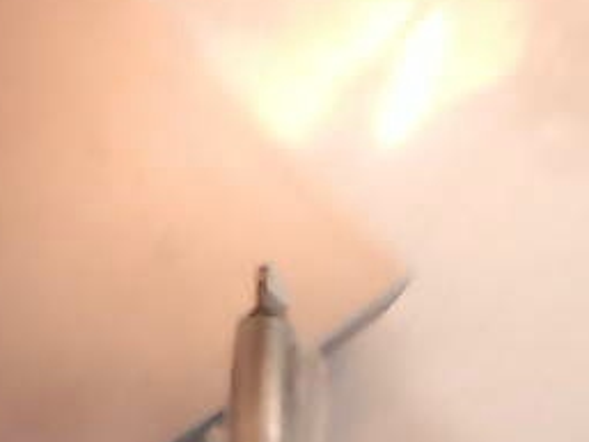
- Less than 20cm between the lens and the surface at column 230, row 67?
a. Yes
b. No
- b
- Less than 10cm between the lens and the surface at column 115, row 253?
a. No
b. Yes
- a
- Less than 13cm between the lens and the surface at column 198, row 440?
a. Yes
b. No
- b
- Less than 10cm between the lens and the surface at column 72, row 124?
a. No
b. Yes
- a
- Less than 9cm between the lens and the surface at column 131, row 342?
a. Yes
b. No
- b
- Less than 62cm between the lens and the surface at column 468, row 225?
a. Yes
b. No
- a
